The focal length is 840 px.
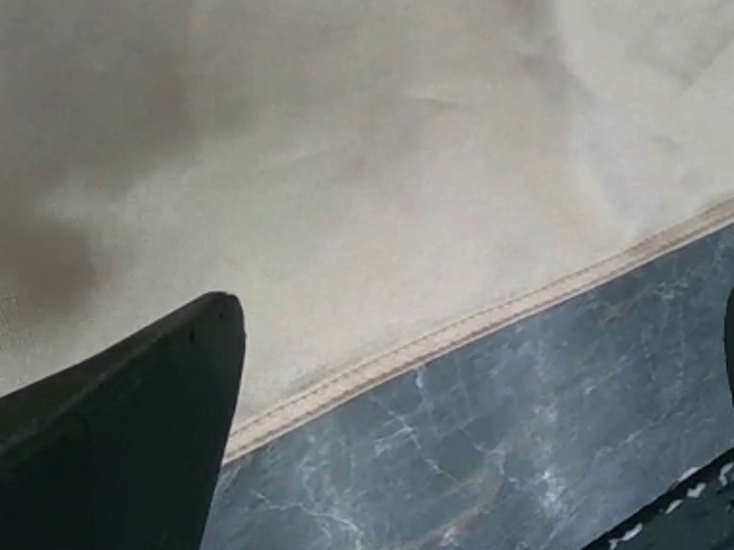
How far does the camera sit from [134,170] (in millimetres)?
167

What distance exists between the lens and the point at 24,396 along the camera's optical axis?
10.5 centimetres

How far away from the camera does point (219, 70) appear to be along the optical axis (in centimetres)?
16.6

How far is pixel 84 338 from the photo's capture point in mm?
177

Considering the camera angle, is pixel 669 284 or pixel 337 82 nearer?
pixel 337 82

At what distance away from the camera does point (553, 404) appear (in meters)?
0.25

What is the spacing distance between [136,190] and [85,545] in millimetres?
85

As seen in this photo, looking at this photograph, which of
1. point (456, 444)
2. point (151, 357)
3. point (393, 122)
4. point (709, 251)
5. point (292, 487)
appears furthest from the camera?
point (709, 251)

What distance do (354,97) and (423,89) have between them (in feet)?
0.06

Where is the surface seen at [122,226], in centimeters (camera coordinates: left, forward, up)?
(4.7, 17.1, 1.0)

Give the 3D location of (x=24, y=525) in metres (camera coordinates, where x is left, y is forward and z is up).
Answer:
(0.032, 0.087, -0.024)

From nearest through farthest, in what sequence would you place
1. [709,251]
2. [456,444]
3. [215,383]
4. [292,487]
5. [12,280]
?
[215,383]
[12,280]
[292,487]
[456,444]
[709,251]

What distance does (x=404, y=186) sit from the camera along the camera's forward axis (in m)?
0.20

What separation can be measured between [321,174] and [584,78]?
0.07 metres

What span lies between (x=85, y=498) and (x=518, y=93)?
14.0 centimetres

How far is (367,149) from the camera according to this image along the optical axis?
0.19 meters

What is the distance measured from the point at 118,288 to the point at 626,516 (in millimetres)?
206

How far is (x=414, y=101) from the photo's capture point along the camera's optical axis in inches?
7.39

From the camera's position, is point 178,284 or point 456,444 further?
point 456,444

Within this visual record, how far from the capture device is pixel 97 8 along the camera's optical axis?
0.499 feet

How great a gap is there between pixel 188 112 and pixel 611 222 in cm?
12.4

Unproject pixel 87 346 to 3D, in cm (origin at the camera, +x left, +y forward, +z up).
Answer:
(5.5, 17.8, -1.4)

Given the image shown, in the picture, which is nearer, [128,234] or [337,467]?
[128,234]
